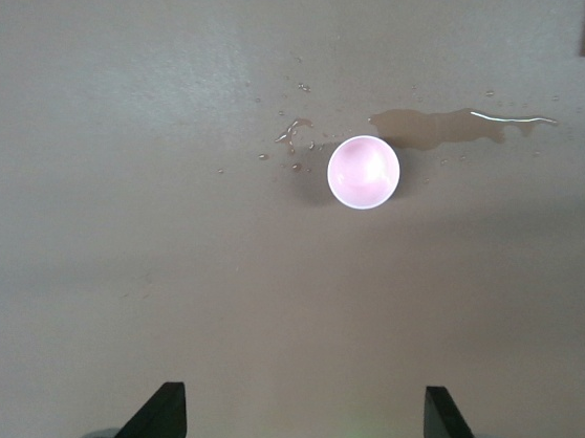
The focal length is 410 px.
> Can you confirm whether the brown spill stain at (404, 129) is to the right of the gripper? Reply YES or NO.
YES
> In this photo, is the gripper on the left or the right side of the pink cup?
left
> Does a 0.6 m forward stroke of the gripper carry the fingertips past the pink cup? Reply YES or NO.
YES
